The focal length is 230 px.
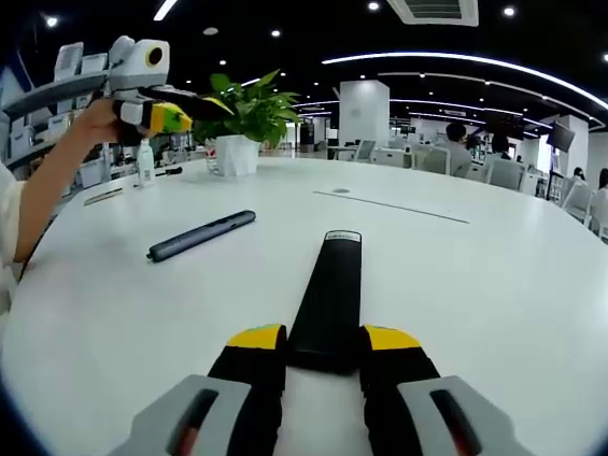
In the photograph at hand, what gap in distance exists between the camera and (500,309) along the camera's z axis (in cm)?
11.6

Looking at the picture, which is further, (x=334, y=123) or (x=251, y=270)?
(x=334, y=123)

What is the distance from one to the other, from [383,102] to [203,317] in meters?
5.979

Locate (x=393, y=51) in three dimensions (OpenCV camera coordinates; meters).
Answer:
(1.548, -3.191, 2.900)

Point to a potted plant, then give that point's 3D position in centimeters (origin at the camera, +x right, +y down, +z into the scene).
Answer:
(242, 124), at (-17.5, -28.9, 57.1)

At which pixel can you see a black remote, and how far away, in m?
(328, 291), 0.142 m

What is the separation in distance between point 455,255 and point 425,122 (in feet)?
21.198

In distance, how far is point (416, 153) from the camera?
236.2 cm

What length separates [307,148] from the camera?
5331 millimetres

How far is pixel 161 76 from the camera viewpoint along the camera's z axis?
20.3cm

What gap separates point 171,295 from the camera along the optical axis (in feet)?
0.502

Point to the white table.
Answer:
[513,296]

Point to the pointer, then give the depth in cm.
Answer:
(200, 233), 23.9 cm

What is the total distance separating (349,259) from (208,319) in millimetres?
115

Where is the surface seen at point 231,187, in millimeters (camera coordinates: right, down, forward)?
(-177, -98, 531)

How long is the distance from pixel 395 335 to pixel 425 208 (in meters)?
0.327

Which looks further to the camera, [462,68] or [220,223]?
[462,68]

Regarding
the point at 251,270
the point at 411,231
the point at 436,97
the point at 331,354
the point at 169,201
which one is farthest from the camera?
the point at 436,97

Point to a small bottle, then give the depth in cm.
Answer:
(145, 162), 60.5 cm

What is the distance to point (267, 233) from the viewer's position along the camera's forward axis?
0.265 m

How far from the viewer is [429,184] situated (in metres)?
0.566

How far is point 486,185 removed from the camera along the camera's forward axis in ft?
2.108
